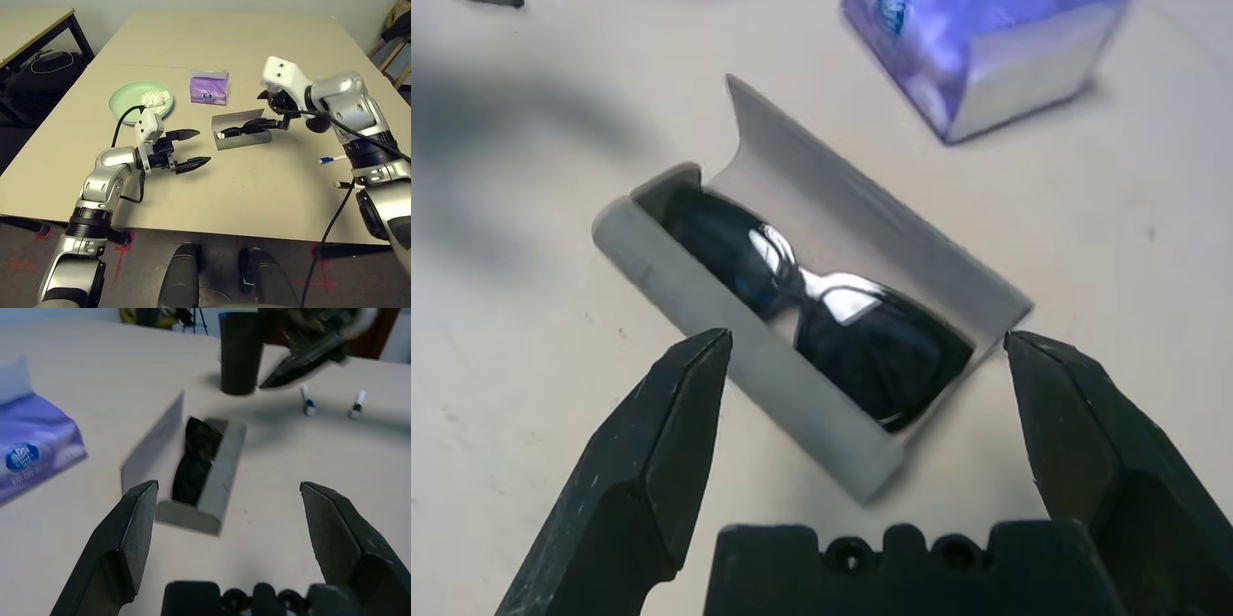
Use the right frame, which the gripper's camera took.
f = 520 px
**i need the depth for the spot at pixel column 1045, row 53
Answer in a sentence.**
It's about 9.9 inches away.

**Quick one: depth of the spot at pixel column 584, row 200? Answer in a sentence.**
That's 9.3 inches.

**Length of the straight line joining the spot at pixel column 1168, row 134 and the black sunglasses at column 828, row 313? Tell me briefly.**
Close to 9.3 inches.

